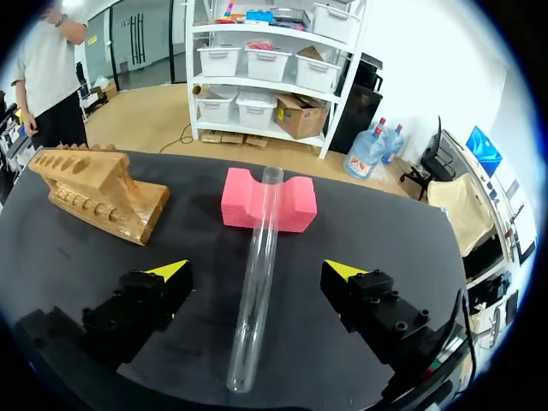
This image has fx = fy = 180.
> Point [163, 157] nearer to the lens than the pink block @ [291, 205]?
no
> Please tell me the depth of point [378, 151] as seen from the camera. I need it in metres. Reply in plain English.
The range from the camera to point [378, 151] is 1.169 m.
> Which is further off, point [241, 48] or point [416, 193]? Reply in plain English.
Ranking point [241, 48] and point [416, 193] by depth, the farther comes out as point [416, 193].
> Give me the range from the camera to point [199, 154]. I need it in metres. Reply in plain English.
Seen from the camera, point [199, 154] lies at a depth of 1.376 m.
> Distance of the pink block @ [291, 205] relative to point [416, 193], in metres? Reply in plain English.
The 3D distance between point [416, 193] and the pink block @ [291, 205] comes to 2.108 m.
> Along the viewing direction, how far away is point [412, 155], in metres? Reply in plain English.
The camera's distance to point [412, 155] comes out to 1.737 m.
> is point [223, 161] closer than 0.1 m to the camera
no
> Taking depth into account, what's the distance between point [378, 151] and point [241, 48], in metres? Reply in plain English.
In the real scene, point [378, 151] and point [241, 48] are separated by 1.252 m, point to point.
